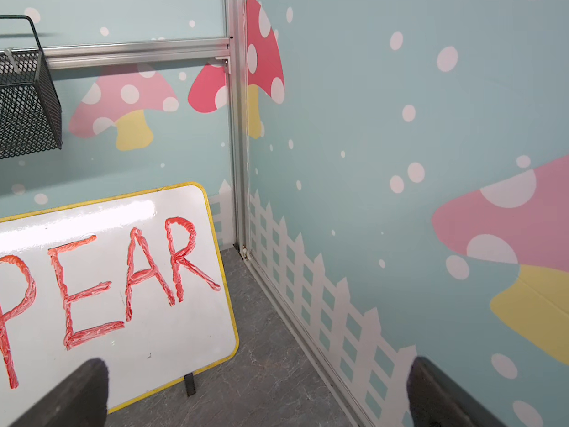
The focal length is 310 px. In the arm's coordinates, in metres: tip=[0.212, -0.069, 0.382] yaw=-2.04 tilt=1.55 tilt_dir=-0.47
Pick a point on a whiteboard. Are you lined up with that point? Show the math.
Whiteboard: pixel (28, 328)
Where the gripper would land if it went straight down: below the picture
Gap right in the picture ≈ -0.312 m
Gap up in the picture ≈ 0.229 m
Picture right, in the arm's axes = (cos(yaw), sin(yaw)) = (cos(-2.04), sin(-2.04)) = (-0.452, -0.892)
Picture up, in the arm's axes = (-sin(yaw), cos(yaw)) = (0.892, -0.452)
Move = gap right × picture right + gap up × picture up = -0.312 × (-0.452, -0.892) + 0.229 × (0.892, -0.452) = (0.345, 0.175) m
New position = tip + move = (0.212, -0.069) + (0.345, 0.175) = (0.557, 0.106) m
Distance to move = √(0.345² + 0.175²) = 0.387 m
Lined up (within 0.02 m)? 0.387 ≥ 0.02, so no
